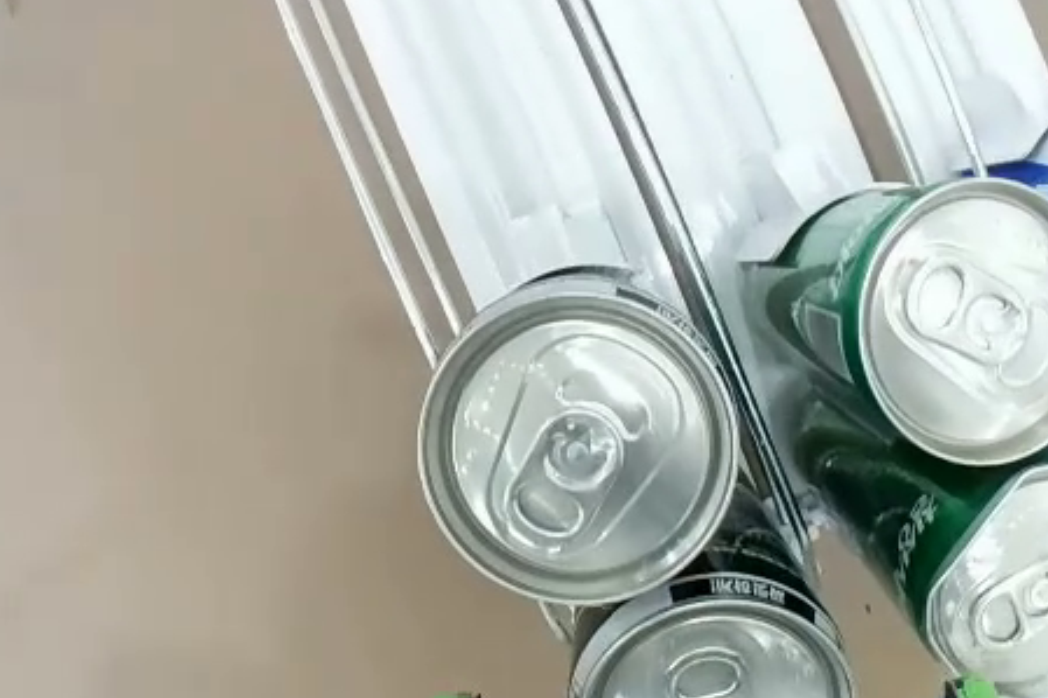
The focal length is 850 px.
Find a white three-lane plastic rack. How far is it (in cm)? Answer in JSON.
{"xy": [566, 71], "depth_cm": 25.3}
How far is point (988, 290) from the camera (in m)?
0.14
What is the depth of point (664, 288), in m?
0.27
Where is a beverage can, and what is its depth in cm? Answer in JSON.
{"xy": [575, 426], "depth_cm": 13.9}
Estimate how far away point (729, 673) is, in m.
0.15
